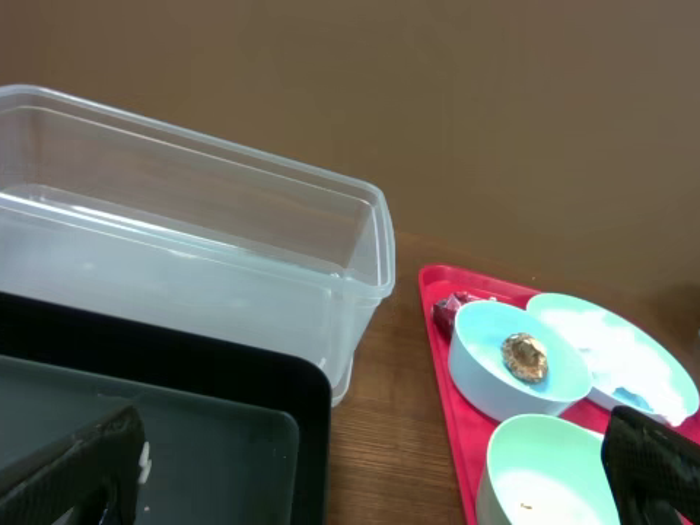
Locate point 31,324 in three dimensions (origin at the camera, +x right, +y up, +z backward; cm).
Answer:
(-18.7, -3.6, -28.7)

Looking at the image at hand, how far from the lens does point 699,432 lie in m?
0.426

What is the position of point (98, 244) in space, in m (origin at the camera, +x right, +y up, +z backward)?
(-0.139, 0.010, -0.269)

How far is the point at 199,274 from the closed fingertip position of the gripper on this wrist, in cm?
20.3

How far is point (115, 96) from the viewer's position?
0.563 meters

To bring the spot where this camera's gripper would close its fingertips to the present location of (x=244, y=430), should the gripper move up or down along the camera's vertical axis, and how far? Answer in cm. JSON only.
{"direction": "down", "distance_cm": 7.0}

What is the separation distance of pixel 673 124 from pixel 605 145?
81 mm

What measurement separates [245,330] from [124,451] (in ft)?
0.701

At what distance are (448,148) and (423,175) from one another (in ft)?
0.150

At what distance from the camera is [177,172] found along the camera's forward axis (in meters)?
0.427

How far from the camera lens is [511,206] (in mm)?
610

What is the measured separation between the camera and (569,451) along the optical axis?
0.308 m

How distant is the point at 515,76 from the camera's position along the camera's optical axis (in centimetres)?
53.1

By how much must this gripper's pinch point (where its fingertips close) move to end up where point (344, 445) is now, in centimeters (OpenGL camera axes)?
(-0.8, -8.5, -21.3)

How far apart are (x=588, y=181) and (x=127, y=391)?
0.560m

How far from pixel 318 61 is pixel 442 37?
14.0 cm

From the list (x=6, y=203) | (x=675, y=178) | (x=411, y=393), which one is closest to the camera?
(x=6, y=203)

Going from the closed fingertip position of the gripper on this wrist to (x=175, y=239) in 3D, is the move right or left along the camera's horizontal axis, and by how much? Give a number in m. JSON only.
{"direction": "left", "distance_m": 0.099}

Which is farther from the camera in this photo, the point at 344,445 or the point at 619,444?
the point at 344,445

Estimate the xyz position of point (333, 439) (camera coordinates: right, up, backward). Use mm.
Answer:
(-11, -116, -309)

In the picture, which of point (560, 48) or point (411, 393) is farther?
point (560, 48)

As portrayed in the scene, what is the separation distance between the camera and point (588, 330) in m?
0.525

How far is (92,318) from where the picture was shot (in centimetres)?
28.5

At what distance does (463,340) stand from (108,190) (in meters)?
0.338

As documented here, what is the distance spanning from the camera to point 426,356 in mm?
414

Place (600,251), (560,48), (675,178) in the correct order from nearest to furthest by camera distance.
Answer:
(560,48), (675,178), (600,251)

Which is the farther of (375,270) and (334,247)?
(334,247)
